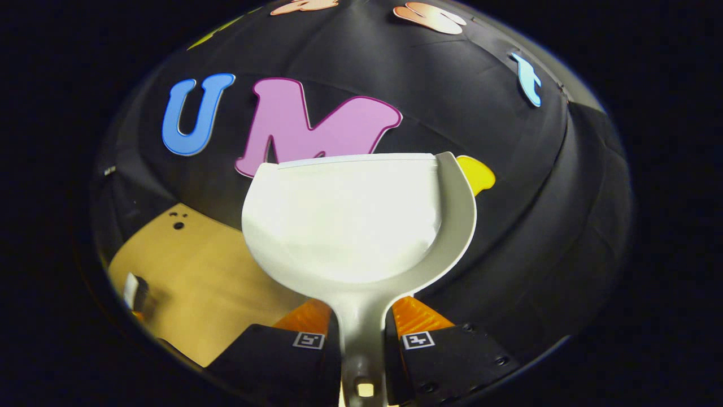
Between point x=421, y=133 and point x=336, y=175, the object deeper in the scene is point x=421, y=133.
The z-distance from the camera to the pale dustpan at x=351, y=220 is 0.165m.
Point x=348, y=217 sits 0.166m from the camera.
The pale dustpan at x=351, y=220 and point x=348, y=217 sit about 0.004m from each other.
